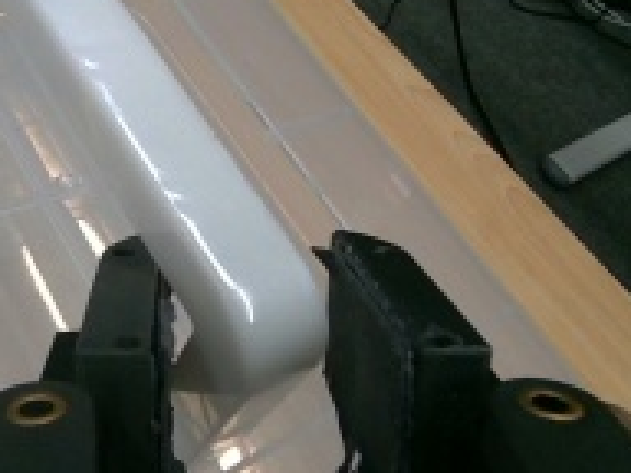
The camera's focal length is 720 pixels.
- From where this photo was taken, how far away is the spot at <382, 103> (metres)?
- 0.458 metres
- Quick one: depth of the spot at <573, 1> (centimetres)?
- 179.6 centimetres
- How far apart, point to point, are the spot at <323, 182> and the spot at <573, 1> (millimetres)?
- 1596 millimetres
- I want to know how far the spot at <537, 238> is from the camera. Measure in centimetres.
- 44.2 centimetres
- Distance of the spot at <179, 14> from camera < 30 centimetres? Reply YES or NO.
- NO
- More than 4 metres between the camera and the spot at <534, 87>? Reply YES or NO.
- NO
